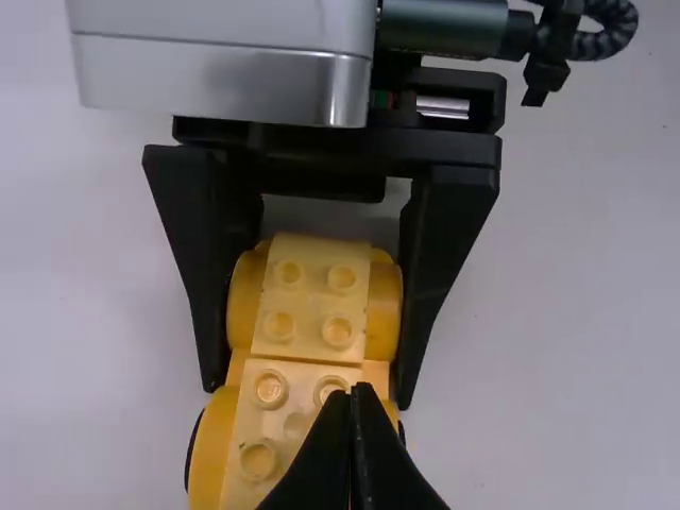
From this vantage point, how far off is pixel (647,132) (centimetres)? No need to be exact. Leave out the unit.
22
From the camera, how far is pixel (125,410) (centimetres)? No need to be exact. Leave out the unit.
14
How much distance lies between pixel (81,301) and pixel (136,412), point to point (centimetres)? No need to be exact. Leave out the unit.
5
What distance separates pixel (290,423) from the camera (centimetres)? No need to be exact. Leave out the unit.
11
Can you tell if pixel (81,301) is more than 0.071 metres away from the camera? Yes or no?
Yes.
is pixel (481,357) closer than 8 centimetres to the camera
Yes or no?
No.
